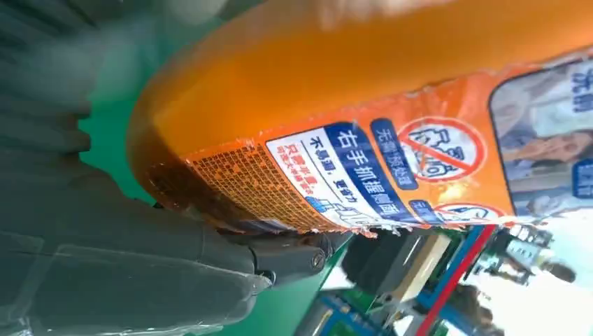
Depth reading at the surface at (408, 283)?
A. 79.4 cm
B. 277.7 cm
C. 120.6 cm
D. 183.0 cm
A. 79.4 cm
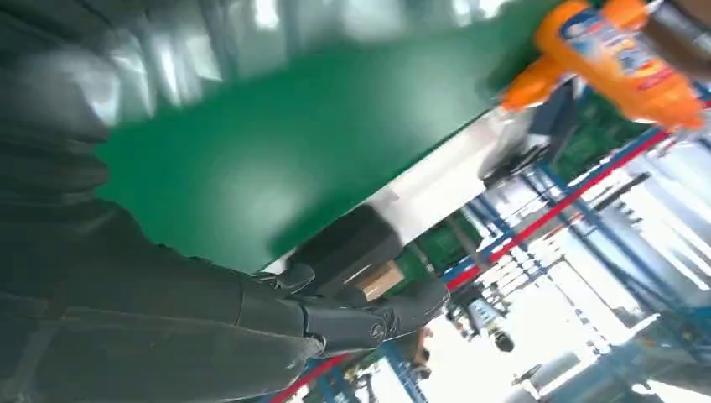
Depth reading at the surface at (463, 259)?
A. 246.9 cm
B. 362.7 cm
A. 246.9 cm
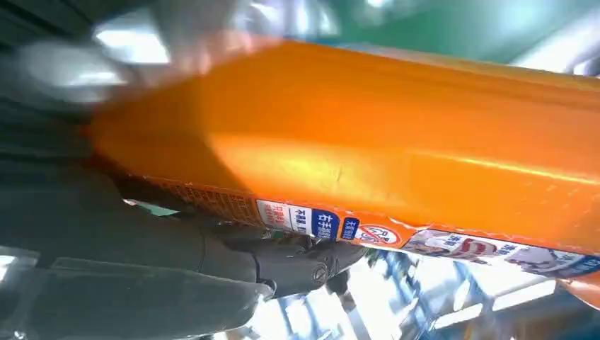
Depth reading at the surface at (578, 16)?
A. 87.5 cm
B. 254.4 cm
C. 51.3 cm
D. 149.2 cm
C. 51.3 cm
